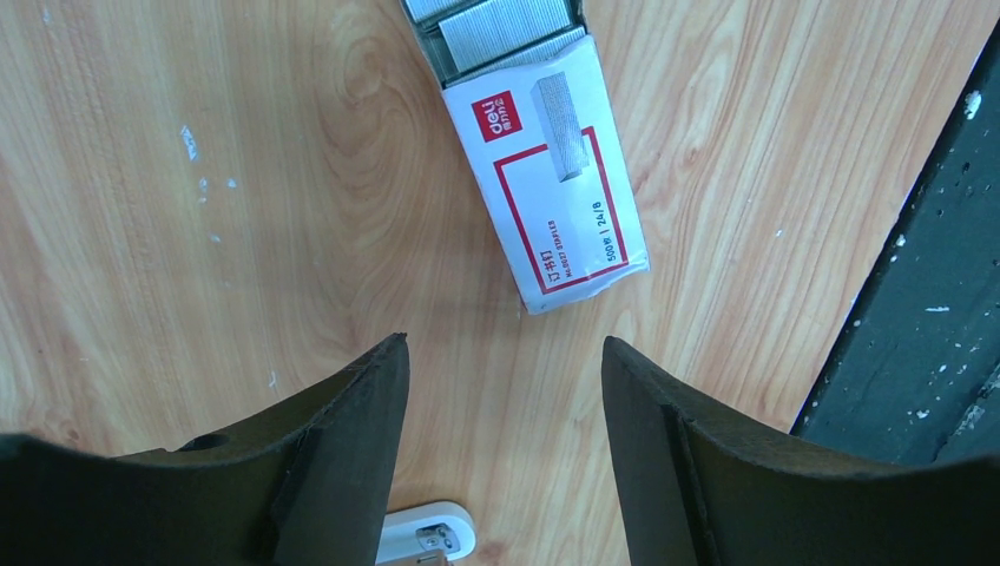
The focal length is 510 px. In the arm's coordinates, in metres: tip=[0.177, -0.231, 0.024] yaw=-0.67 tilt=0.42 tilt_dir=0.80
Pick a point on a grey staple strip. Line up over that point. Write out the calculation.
Grey staple strip: pixel (550, 91)
Spot straight below the gripper: (501, 314)
Gap right in the image ≈ 0.010 m
Gap up in the image ≈ 0.069 m
Image right, in the arm's axes = (cos(yaw), sin(yaw)) = (cos(-0.67), sin(-0.67)) = (0.784, -0.621)
Image up, in the arm's axes = (-sin(yaw), cos(yaw)) = (0.621, 0.784)
Move = gap right · image right + gap up · image up = 0.010 · (0.784, -0.621) + 0.069 · (0.621, 0.784) = (0.051, 0.048) m
Goal = tip + move = (0.177, -0.231) + (0.051, 0.048) = (0.228, -0.183) m
Length of the move = √(0.051² + 0.048²) = 0.070 m
Already lined up (within 0.02 m)? 0.070 ≥ 0.02, so no
